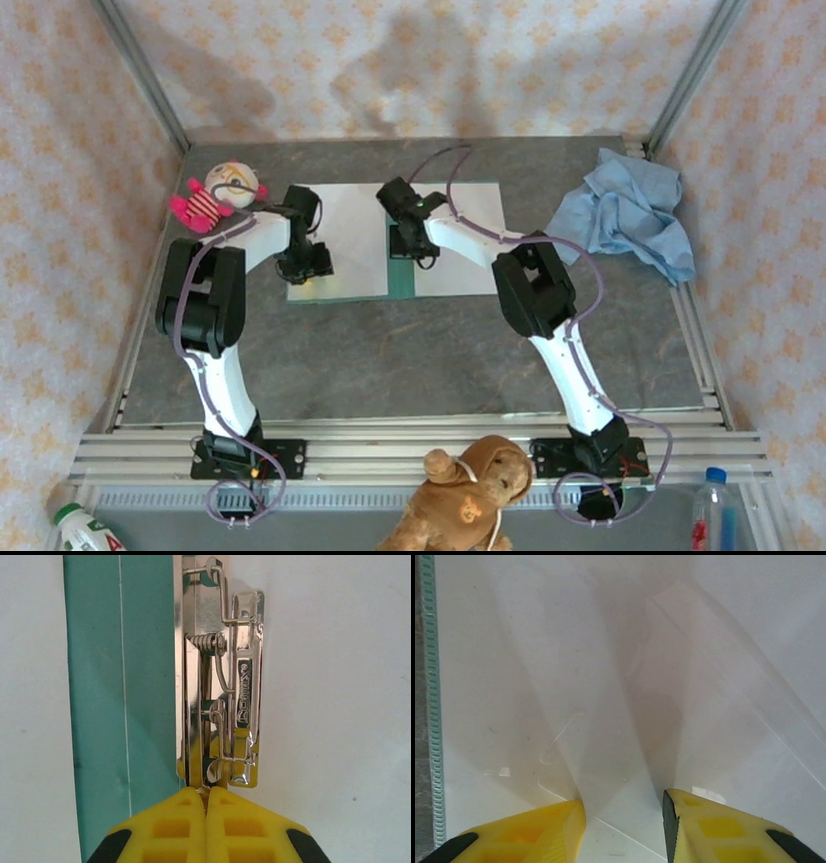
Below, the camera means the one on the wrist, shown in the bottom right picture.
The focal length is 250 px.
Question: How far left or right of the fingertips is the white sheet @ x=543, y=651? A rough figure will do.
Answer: Left: 1 inch

